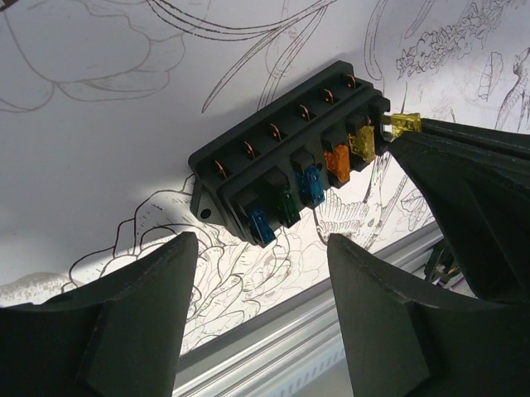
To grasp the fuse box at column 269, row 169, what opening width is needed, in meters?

0.050 m.

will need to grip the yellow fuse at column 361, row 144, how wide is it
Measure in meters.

0.011 m.

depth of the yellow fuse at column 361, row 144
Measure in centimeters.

15.3 cm.

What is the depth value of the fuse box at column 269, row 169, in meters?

0.135 m.

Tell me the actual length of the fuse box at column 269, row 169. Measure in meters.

0.105 m.

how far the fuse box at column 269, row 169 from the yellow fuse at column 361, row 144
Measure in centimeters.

4.9 cm.

